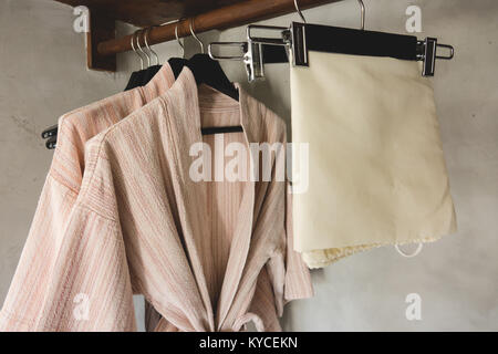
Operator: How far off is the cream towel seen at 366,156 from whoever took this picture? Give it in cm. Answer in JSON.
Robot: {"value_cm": 85.4}
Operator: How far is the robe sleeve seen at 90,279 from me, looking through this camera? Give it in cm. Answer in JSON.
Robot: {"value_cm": 92.4}
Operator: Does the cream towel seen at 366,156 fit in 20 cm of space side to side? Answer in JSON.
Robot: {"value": false}
